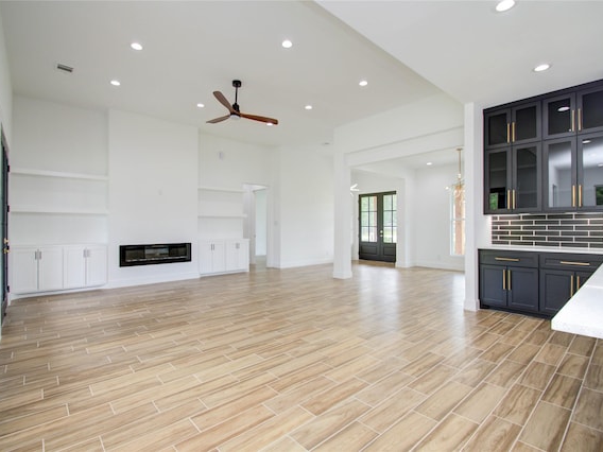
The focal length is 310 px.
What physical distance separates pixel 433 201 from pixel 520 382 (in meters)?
7.53

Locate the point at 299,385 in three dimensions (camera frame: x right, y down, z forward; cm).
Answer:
(-2, 121, 237)

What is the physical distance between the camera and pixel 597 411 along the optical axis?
2118 millimetres

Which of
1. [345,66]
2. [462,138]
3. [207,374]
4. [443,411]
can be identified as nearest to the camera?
[443,411]

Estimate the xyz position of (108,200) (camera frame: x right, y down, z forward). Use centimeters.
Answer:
(-375, -51, 596)

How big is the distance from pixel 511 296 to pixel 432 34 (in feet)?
11.6

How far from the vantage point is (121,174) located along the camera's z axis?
6.07 metres

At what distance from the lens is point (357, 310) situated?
4496mm

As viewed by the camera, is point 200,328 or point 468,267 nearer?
point 200,328

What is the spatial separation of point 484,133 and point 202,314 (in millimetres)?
4844

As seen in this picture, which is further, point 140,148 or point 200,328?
point 140,148

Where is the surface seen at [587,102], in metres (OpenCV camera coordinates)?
(3.47, -1.50, 3.92)

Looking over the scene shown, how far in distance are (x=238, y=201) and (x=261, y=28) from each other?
17.4 ft

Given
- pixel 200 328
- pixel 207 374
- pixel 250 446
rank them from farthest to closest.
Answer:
pixel 200 328
pixel 207 374
pixel 250 446

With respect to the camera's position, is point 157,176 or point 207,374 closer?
point 207,374

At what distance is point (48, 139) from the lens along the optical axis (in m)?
5.61

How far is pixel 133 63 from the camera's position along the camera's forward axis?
13.9ft

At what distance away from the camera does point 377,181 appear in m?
10.6

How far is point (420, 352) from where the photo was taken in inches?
118

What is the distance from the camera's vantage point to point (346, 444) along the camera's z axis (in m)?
1.75

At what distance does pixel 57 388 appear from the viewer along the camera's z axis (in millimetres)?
2291

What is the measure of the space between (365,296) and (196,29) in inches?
178

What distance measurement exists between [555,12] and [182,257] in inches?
265
